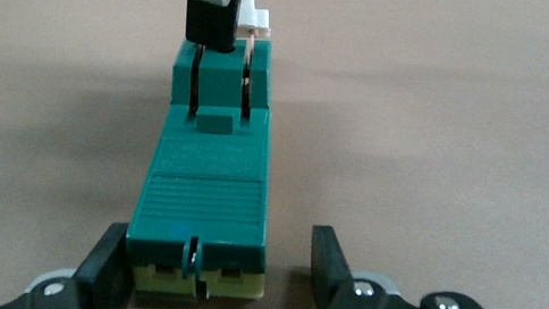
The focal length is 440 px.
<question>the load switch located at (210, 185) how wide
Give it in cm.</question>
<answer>The load switch located at (210, 185): about 4.2cm.</answer>
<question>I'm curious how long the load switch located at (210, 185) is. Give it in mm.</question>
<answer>My estimate is 99mm.</answer>
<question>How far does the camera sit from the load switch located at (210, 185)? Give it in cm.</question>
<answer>Roughly 15.0cm.</answer>
